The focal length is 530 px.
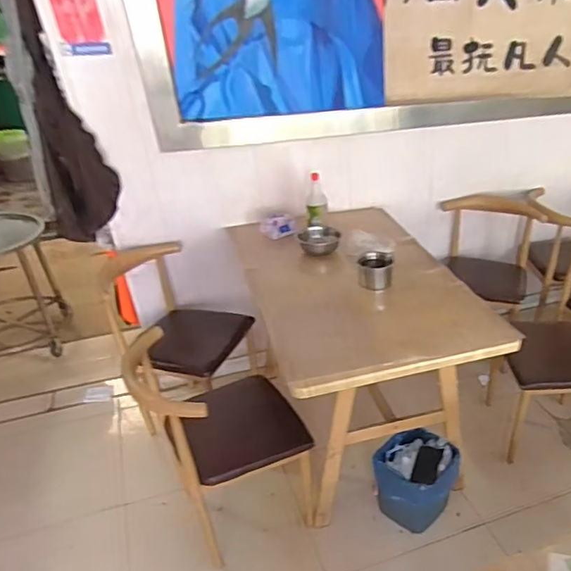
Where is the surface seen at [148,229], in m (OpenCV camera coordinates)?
(-0.522, -0.181, 2.361)

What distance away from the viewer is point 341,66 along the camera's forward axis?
2.32 meters

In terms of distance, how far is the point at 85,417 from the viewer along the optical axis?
238.9 cm

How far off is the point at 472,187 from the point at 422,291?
116.7 cm

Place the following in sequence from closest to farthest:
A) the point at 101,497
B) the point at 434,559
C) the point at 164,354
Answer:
the point at 434,559, the point at 101,497, the point at 164,354

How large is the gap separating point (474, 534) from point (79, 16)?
2.21 metres

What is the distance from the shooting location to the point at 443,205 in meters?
2.64

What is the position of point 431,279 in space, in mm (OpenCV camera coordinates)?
(512, -9, 1794)

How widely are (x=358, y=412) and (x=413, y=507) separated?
37.6cm

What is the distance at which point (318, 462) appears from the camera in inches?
67.93

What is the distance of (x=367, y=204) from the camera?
2525 mm

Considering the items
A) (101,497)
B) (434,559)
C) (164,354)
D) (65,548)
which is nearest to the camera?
(434,559)

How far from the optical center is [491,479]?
1.96 metres

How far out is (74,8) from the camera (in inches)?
84.40

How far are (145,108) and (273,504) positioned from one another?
5.031 feet

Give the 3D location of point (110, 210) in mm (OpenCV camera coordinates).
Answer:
(-647, -244, 2314)

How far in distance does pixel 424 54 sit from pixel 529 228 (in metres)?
0.92

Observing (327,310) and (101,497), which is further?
(101,497)

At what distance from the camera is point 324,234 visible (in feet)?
6.99

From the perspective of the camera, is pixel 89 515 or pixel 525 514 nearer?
pixel 525 514

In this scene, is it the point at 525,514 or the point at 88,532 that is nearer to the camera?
the point at 525,514

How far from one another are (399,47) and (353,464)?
1.77m

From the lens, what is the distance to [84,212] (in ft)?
7.45
